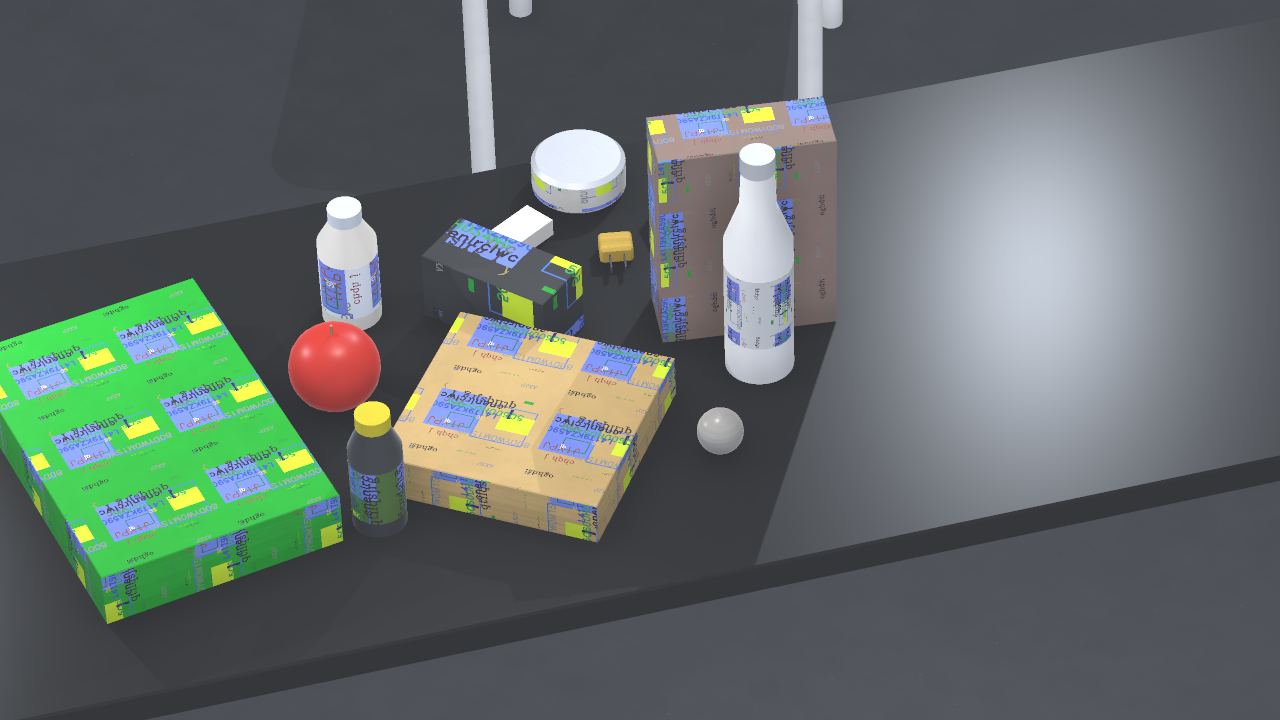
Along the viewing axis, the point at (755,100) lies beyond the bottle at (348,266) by 5.6 ft.
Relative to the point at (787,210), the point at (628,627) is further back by 3.5 ft.
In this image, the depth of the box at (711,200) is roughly 14.3 ft.
